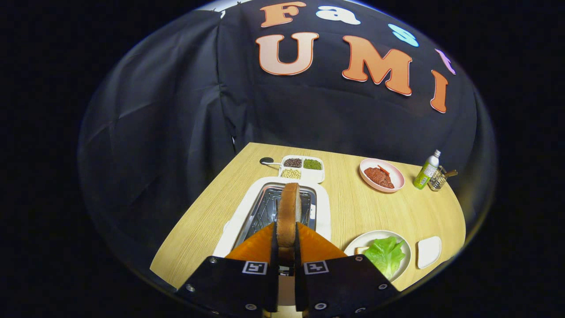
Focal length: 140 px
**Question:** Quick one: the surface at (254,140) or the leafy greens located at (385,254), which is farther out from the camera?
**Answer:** the surface at (254,140)

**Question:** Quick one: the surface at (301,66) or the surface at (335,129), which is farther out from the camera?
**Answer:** the surface at (335,129)

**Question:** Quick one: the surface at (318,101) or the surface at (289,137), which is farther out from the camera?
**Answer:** the surface at (289,137)

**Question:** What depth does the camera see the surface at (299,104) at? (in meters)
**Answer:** 0.662 meters

